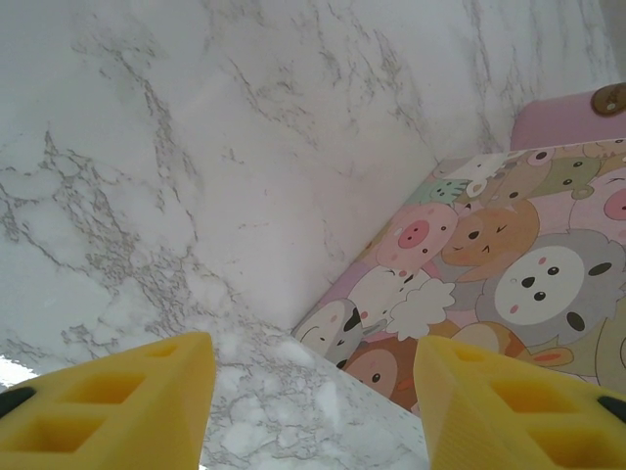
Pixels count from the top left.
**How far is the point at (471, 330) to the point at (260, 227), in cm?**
About 14.3 cm

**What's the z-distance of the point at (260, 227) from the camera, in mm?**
About 257 mm

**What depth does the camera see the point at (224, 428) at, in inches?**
About 10.1 in

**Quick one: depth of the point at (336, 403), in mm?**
About 307 mm

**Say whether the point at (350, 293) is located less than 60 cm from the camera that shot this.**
Yes

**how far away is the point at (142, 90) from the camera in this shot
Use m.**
About 0.211 m

